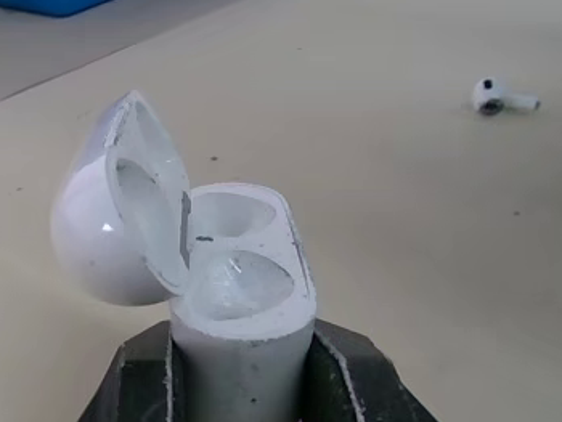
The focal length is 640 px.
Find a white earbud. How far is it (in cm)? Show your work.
Location: (493, 100)
Edge pixels: (472, 97), (535, 97)
Size in pixels = 535 - 472 = 63 px
Actual size ~ 2.9 cm
Depth = focal length * actual size / size in pixels = 640 * 2.9 / 63 = 29.5 cm
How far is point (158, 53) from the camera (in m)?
0.359
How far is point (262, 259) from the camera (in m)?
0.094
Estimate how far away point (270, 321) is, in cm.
8.1
